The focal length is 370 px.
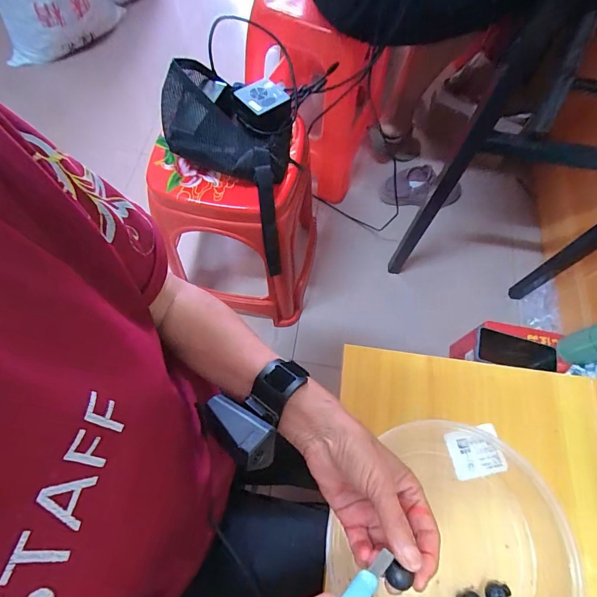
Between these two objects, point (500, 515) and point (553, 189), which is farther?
point (553, 189)

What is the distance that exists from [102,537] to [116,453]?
0.049 metres

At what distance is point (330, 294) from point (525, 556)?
33.81 inches

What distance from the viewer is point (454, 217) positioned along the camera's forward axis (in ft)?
4.001

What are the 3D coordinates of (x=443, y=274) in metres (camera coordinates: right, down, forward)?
(0.414, -0.069, 1.049)

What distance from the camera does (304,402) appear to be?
1.002 ft

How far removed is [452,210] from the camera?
3.979 ft

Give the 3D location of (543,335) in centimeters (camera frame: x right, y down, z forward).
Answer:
(52.8, 8.0, 79.1)

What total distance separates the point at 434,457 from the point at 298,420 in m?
0.197

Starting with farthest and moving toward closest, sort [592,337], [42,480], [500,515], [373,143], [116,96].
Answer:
[116,96]
[373,143]
[592,337]
[500,515]
[42,480]

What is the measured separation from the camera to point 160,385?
28.5cm

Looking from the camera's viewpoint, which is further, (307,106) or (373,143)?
(373,143)

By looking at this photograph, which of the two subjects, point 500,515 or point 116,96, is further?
point 116,96

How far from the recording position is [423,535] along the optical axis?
26.0 cm

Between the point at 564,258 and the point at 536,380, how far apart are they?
597mm

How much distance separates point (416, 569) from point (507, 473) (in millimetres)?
222

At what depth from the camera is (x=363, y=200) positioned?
1.217m

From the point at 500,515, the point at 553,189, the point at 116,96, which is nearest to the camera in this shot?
the point at 500,515

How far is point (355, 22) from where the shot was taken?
76.5cm

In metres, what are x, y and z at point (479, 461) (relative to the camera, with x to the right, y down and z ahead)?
(0.199, 0.178, 0.403)

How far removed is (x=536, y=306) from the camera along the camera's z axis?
40.29 inches

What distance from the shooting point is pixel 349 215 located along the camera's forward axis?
47.69 inches

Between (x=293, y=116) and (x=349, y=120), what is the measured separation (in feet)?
1.824
